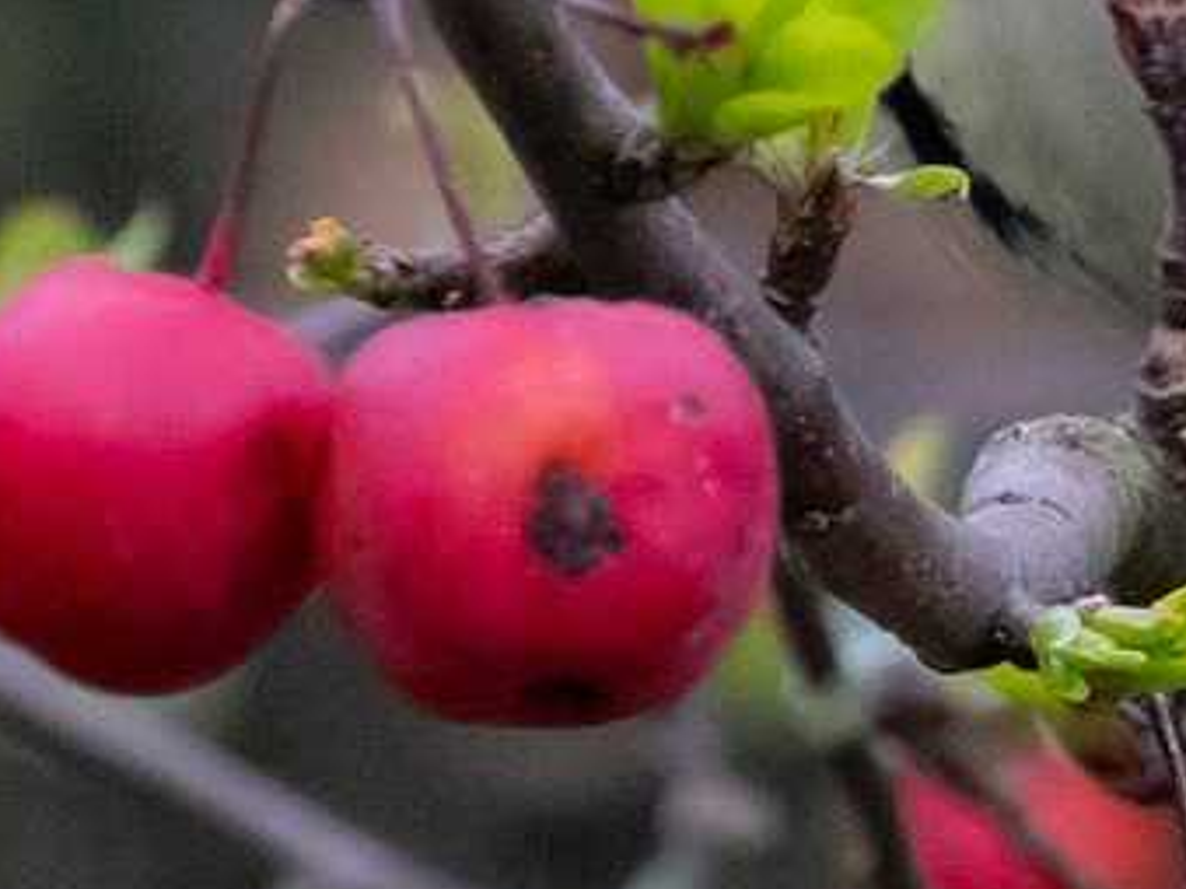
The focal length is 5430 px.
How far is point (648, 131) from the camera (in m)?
0.271
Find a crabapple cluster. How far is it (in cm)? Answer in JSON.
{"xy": [358, 491], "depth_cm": 26.5}
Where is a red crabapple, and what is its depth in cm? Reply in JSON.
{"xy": [547, 509], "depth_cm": 25.9}
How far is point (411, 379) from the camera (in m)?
0.263
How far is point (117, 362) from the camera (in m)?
0.265
